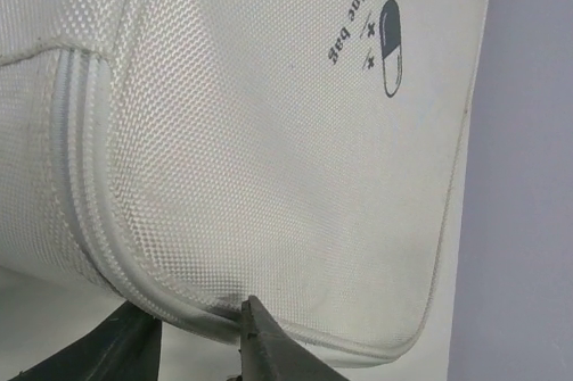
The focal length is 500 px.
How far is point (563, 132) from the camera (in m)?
0.597
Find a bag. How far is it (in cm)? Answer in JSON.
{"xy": [190, 145], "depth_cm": 12.9}
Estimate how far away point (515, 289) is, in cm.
63.7
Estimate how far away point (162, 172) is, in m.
0.124
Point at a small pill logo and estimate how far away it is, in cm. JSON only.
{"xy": [392, 10], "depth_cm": 20.7}
